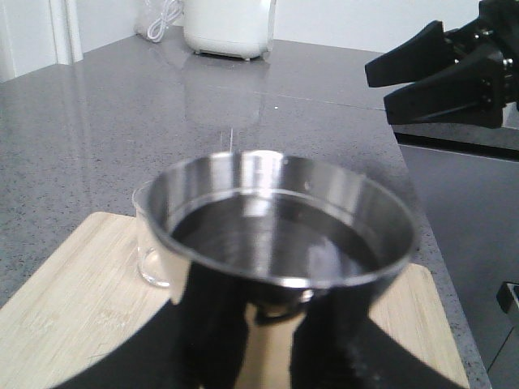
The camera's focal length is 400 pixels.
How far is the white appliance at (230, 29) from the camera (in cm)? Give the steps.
True size ~ 20.5 cm
Edges: (184, 29), (272, 29)
Size in the image = 272 - 184 = 88 px
Distance from the camera = focal length * true size / size in the image = 400 * 20.5 / 88 = 93.2 cm
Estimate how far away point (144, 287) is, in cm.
26.8
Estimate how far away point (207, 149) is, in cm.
50.6
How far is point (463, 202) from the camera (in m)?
0.793
